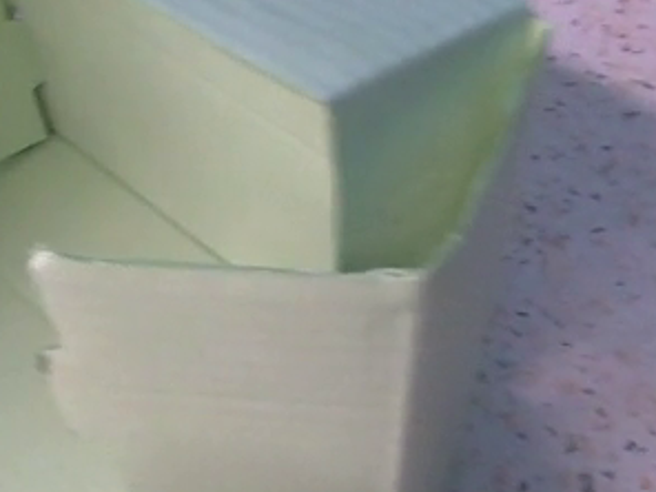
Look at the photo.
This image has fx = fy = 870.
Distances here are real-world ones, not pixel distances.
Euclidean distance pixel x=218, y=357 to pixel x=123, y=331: 1 centimetre
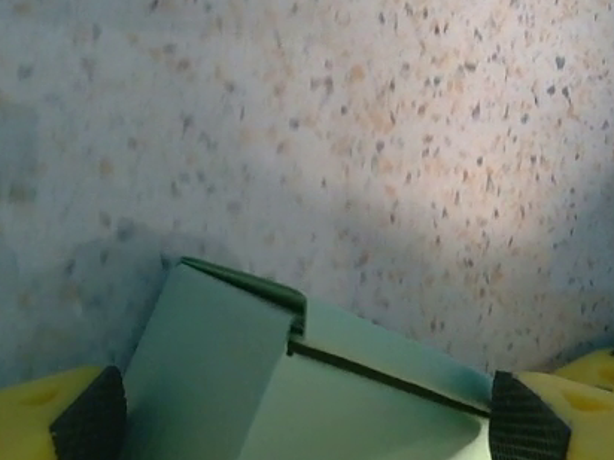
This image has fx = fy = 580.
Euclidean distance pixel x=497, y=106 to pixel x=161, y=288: 10 centimetres
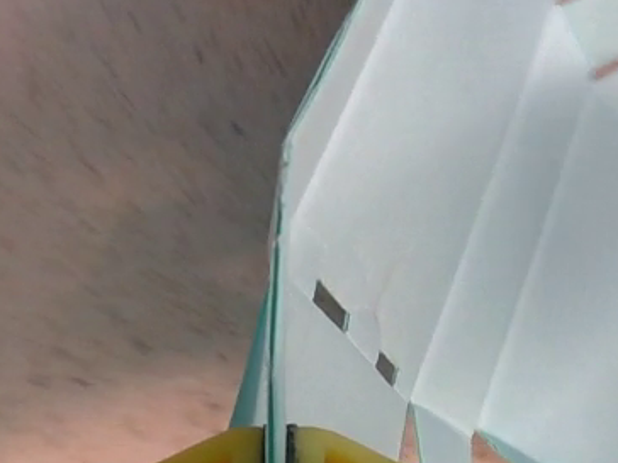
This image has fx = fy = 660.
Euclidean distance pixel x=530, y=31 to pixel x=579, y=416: 14 centimetres
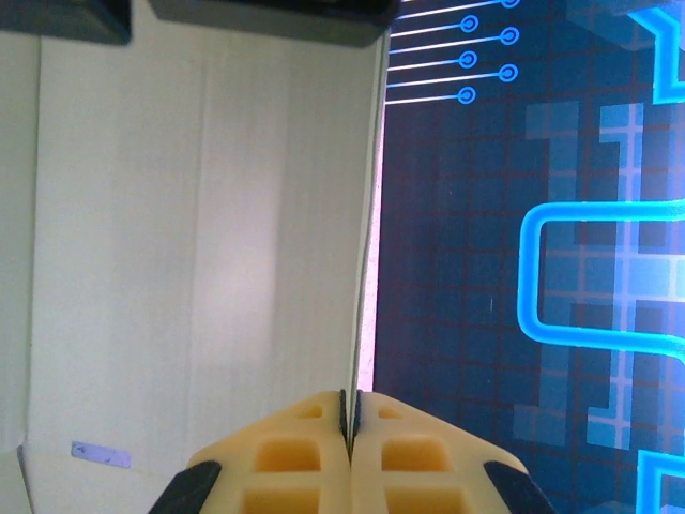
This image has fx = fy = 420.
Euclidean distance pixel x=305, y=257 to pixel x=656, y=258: 34 centimetres
